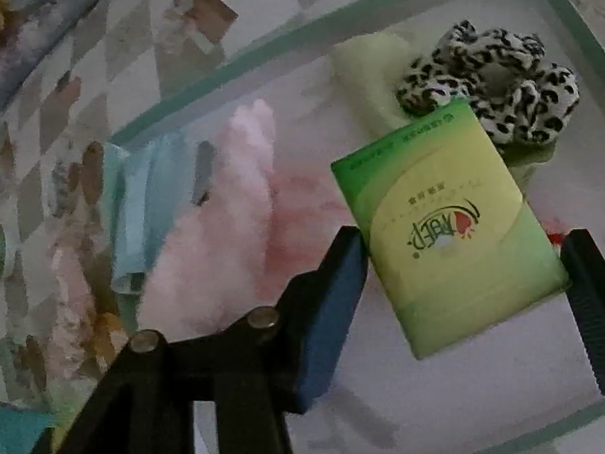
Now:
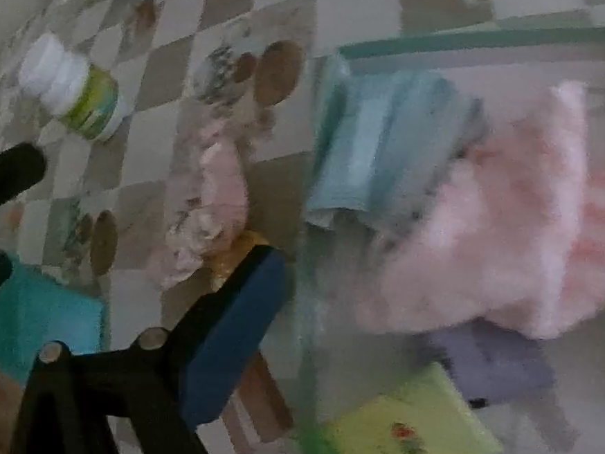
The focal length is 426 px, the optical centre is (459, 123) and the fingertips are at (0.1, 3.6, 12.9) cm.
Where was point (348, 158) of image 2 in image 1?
[125, 231]
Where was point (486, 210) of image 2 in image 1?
[204, 244]
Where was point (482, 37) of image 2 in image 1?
[207, 82]
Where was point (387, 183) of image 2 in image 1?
[156, 241]
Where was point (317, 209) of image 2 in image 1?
[117, 280]
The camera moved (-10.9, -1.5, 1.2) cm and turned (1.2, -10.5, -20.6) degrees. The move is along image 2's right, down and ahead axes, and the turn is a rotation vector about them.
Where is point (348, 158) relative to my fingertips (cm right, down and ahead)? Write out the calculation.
Same point in image 1: (125, 231)
Lens distortion: too large to triangulate
Depth ~ 20.1 cm
Right of the camera = (x - centre x) * depth / focal length = (348 - 459) * 20.1 / 426 = -5.2 cm
Down from the camera = (y - centre y) * depth / focal length = (158 - 123) * 20.1 / 426 = 1.7 cm
From the fingertips = (right, down, depth) - fingertips = (-5.2, 1.7, 20.1) - (0.1, 3.6, 12.9) = (-5.3, -1.9, 7.2) cm
Would closing now pinch that exact spot? no
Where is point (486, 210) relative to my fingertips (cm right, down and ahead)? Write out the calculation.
Same point in image 1: (204, 244)
Lens distortion: too large to triangulate
Depth ~ 16.4 cm
Right of the camera = (x - centre x) * depth / focal length = (486 - 459) * 16.4 / 426 = 1.0 cm
Down from the camera = (y - centre y) * depth / focal length = (210 - 123) * 16.4 / 426 = 3.3 cm
From the fingertips = (right, down, depth) - fingertips = (1.0, 3.3, 16.4) - (0.1, 3.6, 12.9) = (0.9, -0.3, 3.5) cm
Would closing now pinch that exact spot? no
